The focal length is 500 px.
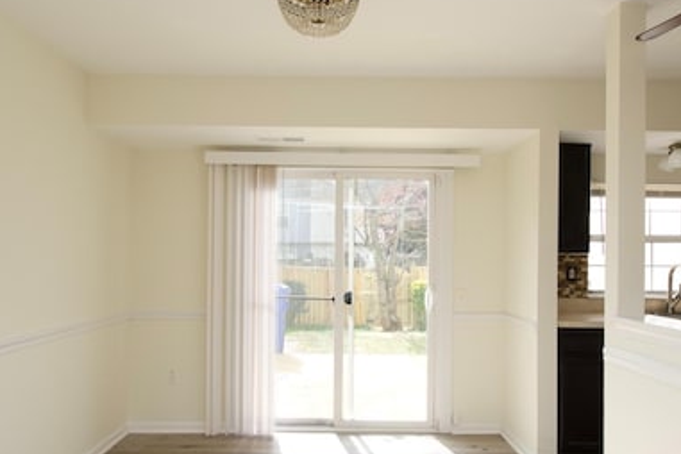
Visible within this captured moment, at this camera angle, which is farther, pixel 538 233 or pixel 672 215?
pixel 672 215

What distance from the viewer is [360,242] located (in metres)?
3.80

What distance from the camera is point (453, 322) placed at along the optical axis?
3.71m

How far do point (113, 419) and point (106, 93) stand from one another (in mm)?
2239

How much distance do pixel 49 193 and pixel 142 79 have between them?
3.08ft

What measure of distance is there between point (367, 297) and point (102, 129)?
7.09 feet

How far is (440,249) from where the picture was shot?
373cm

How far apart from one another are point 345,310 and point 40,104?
235 centimetres

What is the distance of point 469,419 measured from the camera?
368cm

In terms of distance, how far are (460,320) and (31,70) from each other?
3.13 meters

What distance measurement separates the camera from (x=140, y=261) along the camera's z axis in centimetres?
380

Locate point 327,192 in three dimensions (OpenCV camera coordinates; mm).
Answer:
(-92, -260, 3806)

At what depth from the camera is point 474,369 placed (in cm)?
372

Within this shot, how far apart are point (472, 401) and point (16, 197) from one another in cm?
322

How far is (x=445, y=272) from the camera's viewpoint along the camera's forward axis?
372cm

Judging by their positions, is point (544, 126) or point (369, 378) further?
point (369, 378)

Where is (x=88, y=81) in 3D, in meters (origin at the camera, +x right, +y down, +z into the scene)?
(-1.59, -0.91, 3.16)

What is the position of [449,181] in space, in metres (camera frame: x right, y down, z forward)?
(0.82, -0.34, 3.73)

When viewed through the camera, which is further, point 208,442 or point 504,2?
point 208,442

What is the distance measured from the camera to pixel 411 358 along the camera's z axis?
377 centimetres

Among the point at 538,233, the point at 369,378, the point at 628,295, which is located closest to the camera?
the point at 628,295

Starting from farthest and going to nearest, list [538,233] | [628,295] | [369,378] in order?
[369,378]
[538,233]
[628,295]

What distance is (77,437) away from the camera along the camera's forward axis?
119 inches
